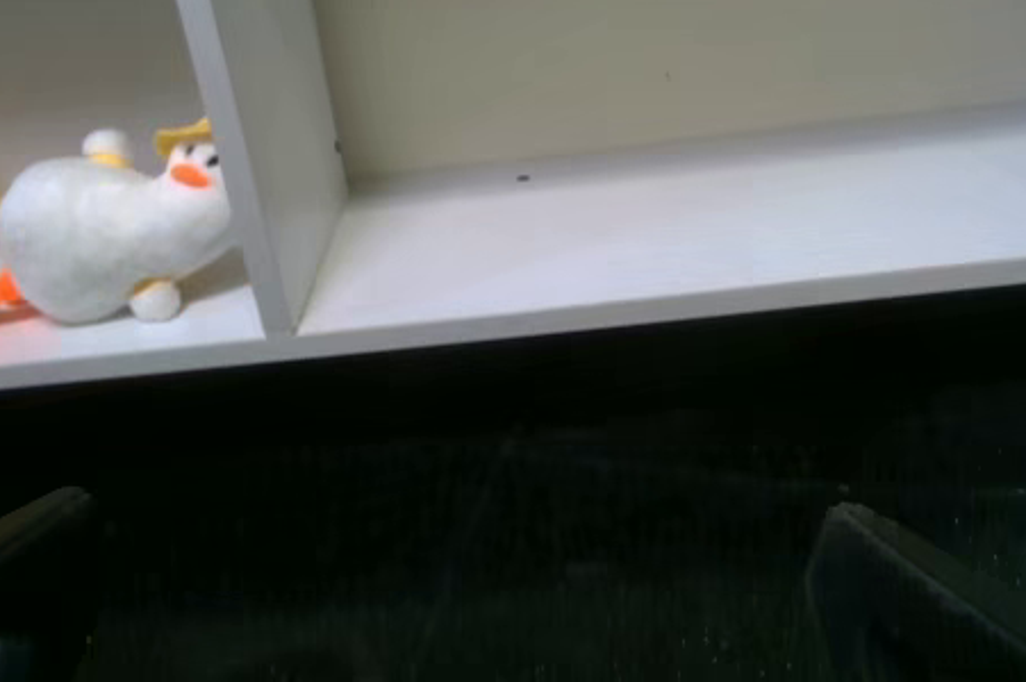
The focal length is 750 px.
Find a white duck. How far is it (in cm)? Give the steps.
Location: (110, 230)
Edge pixels: (57, 160), (73, 320)
Size in pixels = sqrt((73 - 57)**2 + (320 - 160)**2) = 161 px
Physical size ~ 7.5 cm
Depth = focal length * physical size / size in pixels = 750 * 7.5 / 161 = 34.9 cm
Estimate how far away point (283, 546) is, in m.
0.333
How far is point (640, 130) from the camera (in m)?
0.478
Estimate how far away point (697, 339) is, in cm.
42.3
